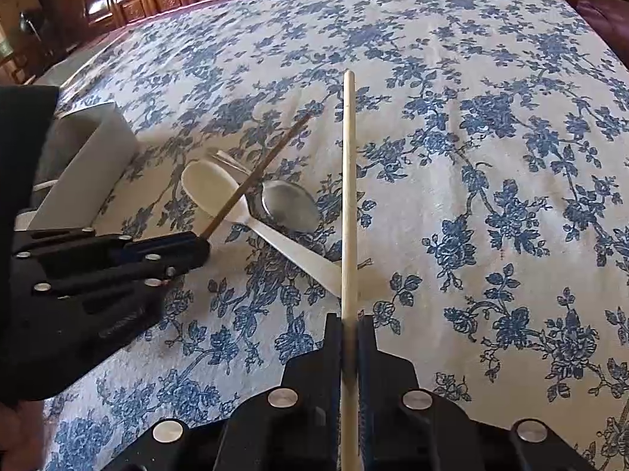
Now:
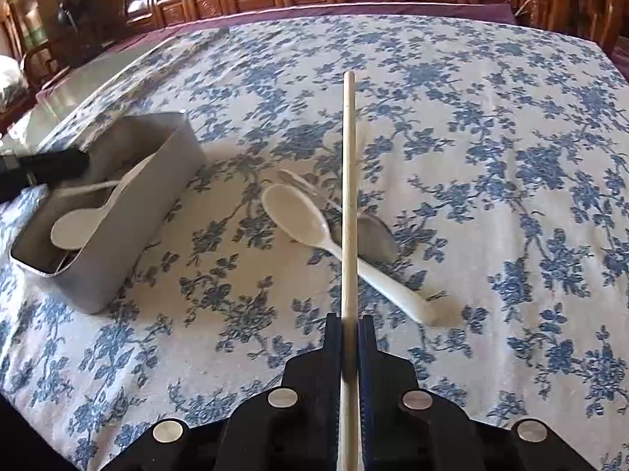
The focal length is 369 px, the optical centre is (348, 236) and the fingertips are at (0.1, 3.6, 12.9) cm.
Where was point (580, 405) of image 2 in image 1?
[540, 386]
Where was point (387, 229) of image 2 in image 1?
[309, 196]
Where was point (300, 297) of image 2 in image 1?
[216, 277]
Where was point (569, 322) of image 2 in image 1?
[523, 286]
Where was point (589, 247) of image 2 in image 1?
[546, 197]
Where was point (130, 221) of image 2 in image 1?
[65, 218]
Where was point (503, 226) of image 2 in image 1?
[442, 181]
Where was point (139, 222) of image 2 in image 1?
[73, 218]
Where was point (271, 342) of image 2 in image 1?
[187, 327]
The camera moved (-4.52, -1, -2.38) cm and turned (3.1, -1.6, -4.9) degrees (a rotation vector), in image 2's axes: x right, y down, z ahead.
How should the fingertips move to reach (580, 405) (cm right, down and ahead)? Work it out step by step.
In image 1: (540, 386)
Lens distortion: too large to triangulate
Depth by eye ≈ 16.5 cm
Right of the camera ≈ 13.4 cm
Down from the camera ≈ 9.7 cm
From the fingertips = (right, down, depth) - fingertips = (13.4, 9.7, 16.5) - (0.1, 3.6, 12.9) = (13.3, 6.1, 3.6) cm
Would closing now pinch that exact spot? no
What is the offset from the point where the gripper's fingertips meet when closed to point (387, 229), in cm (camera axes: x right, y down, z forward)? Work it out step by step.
In image 1: (309, 196)
Lens distortion: small
Corrected for the turn = (309, 196) rotated by (-3.1, 1.6, 4.9) degrees = (322, 213)
Shift in x = 322 - 387 = -65 px
Pixels from centre = 322 - 348 = -26 px
Depth = (focal length · move right - pixels from centre · move ahead) / shift = (369 · (-4.52) - (-26) · (-2.38)) / (-65) = (-1667.88 - 61.88) / (-65) = -1729.76 / (-65) = 26.6 cm
Right of the camera = (x - centre x) · depth / focal length = (387 - 348) · 26.6 / 369 = 2.8 cm
Down from the camera = (y - centre y) · depth / focal length = (229 - 236) · 26.6 / 369 = -0.5 cm
From the fingertips = (right, down, depth) - fingertips = (2.8, -0.5, 26.6) - (0.1, 3.6, 12.9) = (2.7, -4.1, 13.7) cm
Would closing now pinch that exact spot? no
